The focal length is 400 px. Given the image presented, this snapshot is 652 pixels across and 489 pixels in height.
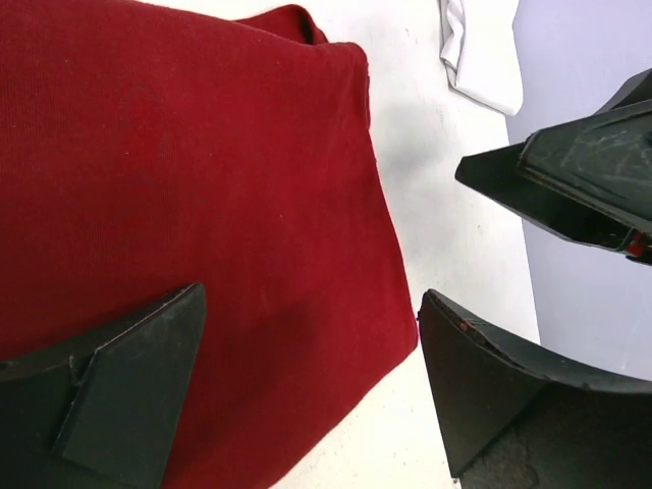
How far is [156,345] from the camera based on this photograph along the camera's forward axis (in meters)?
0.107

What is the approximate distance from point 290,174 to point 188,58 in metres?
0.081

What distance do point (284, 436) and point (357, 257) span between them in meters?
0.119

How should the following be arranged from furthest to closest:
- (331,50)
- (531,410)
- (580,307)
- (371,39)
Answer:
(580,307), (371,39), (331,50), (531,410)

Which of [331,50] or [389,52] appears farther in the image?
[389,52]

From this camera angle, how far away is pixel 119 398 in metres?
0.089

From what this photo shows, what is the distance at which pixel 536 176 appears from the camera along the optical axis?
0.138m

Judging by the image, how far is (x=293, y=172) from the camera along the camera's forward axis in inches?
9.21

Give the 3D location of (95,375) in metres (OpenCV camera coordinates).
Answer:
(-0.046, 0.025, 0.080)

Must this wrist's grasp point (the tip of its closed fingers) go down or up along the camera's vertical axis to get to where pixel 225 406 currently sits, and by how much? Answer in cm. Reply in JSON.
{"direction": "down", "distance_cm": 5.3}

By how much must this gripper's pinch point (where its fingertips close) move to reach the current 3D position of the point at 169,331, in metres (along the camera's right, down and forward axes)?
(-0.040, 0.007, -0.033)

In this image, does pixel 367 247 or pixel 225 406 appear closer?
pixel 225 406

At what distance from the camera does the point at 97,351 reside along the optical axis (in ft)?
0.271

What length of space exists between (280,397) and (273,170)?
12.0 centimetres

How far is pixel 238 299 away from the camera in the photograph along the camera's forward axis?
19.5cm

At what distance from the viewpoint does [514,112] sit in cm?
57.5

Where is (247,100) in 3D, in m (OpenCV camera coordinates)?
(-0.039, -0.076, 0.203)

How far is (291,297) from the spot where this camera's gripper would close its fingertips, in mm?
76

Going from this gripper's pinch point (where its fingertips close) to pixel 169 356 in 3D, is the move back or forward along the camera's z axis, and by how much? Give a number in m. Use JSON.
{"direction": "back", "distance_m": 0.033}

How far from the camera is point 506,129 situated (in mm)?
595

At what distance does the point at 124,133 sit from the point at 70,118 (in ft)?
0.063

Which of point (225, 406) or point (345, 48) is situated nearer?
point (225, 406)

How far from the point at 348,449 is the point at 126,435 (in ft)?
0.655

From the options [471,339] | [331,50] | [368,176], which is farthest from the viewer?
[368,176]

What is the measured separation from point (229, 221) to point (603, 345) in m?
0.700

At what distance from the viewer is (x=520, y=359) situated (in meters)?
0.081

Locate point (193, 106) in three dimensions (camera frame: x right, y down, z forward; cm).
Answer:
(-5.9, -6.4, 17.9)
